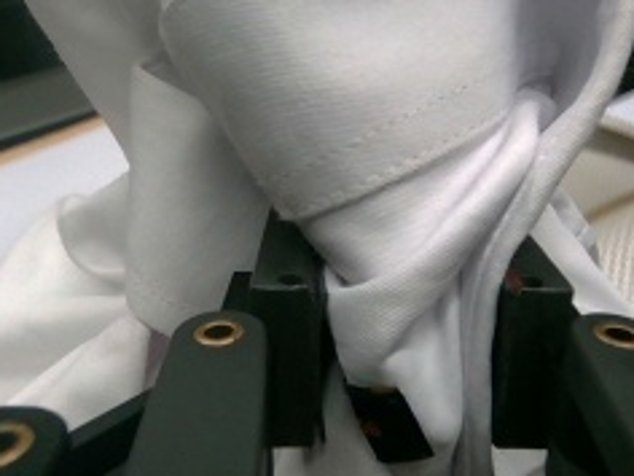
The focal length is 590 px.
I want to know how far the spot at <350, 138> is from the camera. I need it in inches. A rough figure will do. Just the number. 3
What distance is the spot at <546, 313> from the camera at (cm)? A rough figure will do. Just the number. 8
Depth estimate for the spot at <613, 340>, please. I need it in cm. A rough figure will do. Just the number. 7
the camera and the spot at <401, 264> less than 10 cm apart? Yes
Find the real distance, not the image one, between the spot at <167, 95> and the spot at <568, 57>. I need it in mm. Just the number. 77
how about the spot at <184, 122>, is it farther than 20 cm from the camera No
